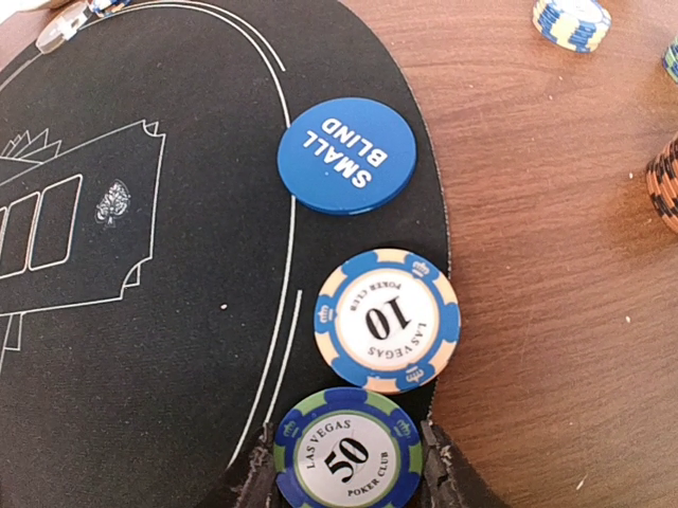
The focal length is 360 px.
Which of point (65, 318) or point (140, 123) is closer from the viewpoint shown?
point (65, 318)

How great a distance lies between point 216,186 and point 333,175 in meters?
0.04

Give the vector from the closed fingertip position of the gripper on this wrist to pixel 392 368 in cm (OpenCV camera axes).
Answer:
(1.1, -2.5, -0.4)

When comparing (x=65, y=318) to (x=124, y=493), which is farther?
(x=65, y=318)

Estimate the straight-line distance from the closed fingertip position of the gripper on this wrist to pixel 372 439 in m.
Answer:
0.02

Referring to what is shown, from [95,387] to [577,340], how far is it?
171 millimetres

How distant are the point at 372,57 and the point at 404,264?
9.9 centimetres

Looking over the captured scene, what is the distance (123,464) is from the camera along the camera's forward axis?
3.79 inches

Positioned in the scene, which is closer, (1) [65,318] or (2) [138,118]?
(1) [65,318]

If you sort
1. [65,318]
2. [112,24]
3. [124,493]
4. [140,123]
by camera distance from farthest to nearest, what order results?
1. [112,24]
2. [140,123]
3. [65,318]
4. [124,493]

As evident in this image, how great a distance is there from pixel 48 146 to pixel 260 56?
137mm

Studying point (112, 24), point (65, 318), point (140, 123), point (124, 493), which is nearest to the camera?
point (124, 493)

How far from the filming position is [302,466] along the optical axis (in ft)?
0.25

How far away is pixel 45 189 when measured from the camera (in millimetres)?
143

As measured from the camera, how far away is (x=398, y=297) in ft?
0.31

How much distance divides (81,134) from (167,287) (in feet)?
0.38

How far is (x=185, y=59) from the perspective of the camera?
6.18 inches

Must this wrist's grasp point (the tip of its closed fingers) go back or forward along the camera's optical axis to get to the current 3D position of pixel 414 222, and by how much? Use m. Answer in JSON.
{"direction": "forward", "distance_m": 0.022}

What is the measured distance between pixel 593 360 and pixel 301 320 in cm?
9.7

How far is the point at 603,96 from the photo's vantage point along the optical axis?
127 millimetres

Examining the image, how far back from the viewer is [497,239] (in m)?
0.11

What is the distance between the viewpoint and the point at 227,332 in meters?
0.11

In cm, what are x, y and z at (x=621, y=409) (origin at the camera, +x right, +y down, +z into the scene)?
(9.3, 5.3, 8.8)

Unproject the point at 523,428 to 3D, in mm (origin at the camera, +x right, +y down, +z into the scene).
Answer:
(55, 54, 91)

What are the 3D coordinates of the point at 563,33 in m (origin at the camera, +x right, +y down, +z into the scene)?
(0.108, -0.107, 0.131)

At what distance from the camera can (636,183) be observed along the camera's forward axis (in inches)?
4.40

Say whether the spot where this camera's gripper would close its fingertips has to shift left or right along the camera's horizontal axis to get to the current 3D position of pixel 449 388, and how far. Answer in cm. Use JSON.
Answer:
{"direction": "right", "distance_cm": 3.0}
